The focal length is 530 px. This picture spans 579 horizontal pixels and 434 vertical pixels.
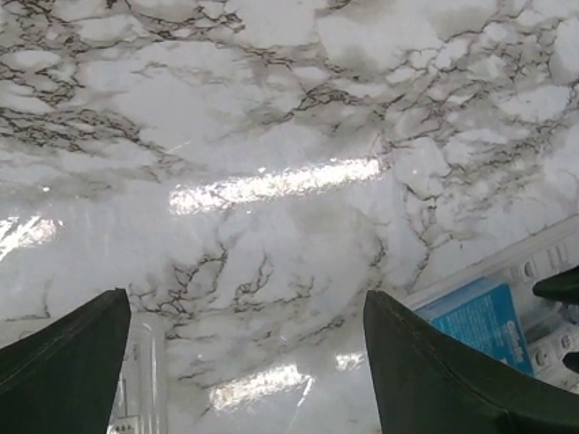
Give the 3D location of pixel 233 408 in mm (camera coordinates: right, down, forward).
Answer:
(-30, 104, 282)

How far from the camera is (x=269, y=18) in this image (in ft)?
1.038

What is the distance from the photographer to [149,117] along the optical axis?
280mm

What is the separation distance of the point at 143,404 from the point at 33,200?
0.115 m

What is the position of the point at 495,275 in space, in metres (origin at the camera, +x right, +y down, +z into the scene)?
(0.142, 0.041, 0.369)

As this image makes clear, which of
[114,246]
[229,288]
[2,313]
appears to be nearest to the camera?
[2,313]

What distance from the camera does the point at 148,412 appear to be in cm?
26.2

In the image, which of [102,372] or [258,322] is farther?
[258,322]

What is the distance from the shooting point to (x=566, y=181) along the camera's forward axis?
16.15 inches

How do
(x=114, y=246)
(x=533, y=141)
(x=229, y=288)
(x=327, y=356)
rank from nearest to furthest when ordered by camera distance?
1. (x=114, y=246)
2. (x=229, y=288)
3. (x=327, y=356)
4. (x=533, y=141)

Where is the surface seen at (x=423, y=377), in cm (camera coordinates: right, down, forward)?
(2.4, 2.9, 9.7)

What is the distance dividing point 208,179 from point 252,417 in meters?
0.132

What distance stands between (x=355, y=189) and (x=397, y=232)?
4.0 cm

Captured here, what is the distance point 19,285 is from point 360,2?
0.860ft

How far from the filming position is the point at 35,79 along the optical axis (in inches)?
10.15

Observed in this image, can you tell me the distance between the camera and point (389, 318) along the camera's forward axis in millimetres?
124

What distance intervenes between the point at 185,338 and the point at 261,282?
5.2cm

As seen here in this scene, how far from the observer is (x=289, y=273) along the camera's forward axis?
1.000ft

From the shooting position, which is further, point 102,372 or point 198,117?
point 198,117

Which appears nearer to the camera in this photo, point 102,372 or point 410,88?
point 102,372

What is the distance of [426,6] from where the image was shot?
0.368m

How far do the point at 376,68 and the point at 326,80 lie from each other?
0.128 feet

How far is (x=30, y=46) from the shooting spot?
258mm
